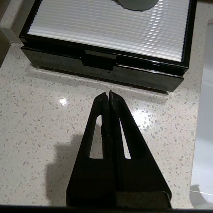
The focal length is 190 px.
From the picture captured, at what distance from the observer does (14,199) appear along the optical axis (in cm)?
24.5

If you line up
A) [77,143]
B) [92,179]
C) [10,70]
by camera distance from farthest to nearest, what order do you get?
1. [10,70]
2. [77,143]
3. [92,179]

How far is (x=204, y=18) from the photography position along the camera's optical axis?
0.336 meters

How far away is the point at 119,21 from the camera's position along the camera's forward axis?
0.822 feet

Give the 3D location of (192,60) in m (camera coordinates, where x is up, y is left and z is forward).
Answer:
(0.072, -0.133, 0.311)

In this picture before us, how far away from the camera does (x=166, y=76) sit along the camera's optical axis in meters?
0.242

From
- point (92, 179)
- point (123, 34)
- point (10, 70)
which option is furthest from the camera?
point (10, 70)

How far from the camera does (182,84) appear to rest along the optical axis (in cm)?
29.8

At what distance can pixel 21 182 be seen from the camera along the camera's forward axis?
0.251 metres

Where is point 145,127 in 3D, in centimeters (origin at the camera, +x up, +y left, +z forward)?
(-3.0, -5.4, 27.6)

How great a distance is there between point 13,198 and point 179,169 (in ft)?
0.730

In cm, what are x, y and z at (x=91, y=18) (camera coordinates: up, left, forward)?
(11.5, 2.0, 25.2)

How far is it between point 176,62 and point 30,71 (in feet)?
0.707

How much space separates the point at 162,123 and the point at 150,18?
142mm

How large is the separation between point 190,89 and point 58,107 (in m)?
0.198

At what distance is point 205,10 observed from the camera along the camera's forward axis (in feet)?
1.117

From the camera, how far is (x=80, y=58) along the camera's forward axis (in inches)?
9.75

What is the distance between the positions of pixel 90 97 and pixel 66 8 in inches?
4.98

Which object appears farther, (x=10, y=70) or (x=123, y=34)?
(x=10, y=70)

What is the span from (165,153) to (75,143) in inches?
4.87

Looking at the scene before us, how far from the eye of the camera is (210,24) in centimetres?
34.5

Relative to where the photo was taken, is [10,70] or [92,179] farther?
[10,70]
